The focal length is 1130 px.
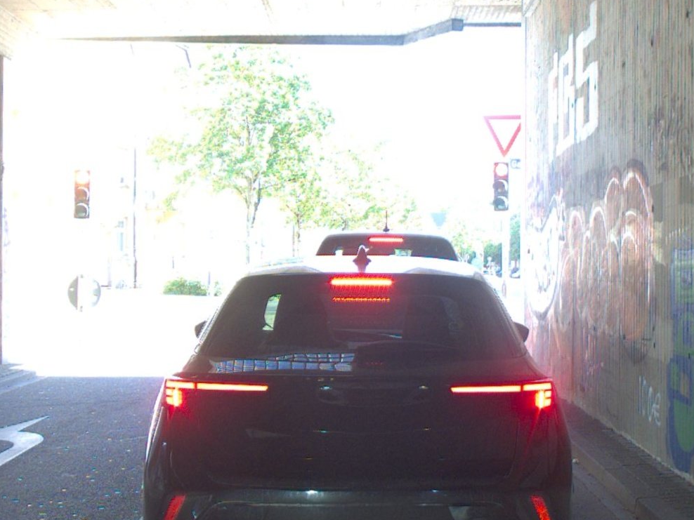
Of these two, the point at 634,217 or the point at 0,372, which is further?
the point at 0,372

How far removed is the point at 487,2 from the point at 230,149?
4072cm

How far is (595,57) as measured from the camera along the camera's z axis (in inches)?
430

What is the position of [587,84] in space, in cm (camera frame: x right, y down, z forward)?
(243, -169, 1134)

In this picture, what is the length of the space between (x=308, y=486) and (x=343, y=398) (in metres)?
0.34

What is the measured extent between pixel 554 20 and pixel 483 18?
3.21 meters

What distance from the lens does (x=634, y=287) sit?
30.5ft

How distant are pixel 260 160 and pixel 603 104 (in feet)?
144

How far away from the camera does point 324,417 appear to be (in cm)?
429

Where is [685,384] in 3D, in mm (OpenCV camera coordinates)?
(2355, 830, 7779)

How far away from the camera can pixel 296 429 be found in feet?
14.1

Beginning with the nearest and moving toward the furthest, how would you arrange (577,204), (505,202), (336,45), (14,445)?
(14,445), (577,204), (336,45), (505,202)

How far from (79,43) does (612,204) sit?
10.4 m

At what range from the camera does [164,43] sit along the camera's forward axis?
697 inches

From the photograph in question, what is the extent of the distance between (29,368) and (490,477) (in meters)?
12.1

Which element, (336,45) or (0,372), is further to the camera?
(336,45)

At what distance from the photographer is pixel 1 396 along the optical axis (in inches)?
508

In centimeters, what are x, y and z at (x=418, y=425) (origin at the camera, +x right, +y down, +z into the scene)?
(28, 60, 433)

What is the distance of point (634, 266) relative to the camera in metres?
9.30

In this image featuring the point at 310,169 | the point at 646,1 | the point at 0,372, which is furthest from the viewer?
the point at 310,169

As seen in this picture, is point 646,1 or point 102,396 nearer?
point 646,1

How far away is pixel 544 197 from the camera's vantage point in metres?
14.2

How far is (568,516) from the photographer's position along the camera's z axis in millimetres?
4321
